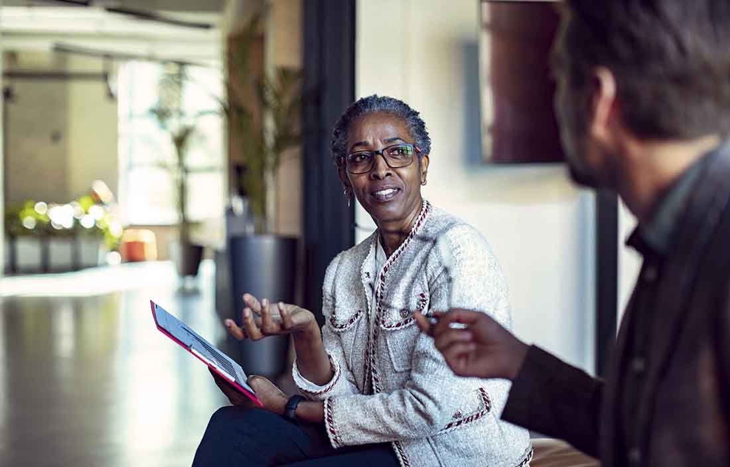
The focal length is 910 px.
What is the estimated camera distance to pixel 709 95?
0.89 meters

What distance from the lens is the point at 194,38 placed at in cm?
1648

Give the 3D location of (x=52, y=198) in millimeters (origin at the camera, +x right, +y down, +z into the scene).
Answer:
(-6053, -675, 17656)

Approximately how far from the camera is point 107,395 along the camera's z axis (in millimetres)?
5301

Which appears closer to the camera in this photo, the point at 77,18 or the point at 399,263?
the point at 399,263

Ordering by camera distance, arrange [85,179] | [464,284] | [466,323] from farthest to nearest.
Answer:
[85,179]
[464,284]
[466,323]

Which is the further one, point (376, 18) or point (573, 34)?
point (376, 18)

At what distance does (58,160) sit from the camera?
17797 millimetres

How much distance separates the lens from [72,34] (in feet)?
51.7

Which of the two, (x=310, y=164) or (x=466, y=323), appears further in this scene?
(x=310, y=164)

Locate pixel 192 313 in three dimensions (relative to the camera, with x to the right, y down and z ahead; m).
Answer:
(-1.68, 0.78, 8.90)

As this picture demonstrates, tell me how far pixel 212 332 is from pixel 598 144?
22.2ft

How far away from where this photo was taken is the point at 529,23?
14.2ft

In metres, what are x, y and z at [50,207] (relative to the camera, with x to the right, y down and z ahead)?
(-5.89, -0.49, 17.03)

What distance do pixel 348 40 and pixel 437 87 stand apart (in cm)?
57

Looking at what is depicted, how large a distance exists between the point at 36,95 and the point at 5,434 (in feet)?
47.6

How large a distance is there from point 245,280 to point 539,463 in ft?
11.3

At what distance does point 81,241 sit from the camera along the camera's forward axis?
1510 cm

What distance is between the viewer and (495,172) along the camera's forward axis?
14.8 ft

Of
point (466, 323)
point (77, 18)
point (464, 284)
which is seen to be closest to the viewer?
point (466, 323)

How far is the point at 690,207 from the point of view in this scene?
0.91 meters

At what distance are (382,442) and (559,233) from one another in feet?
9.73

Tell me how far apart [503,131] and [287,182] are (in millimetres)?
4059
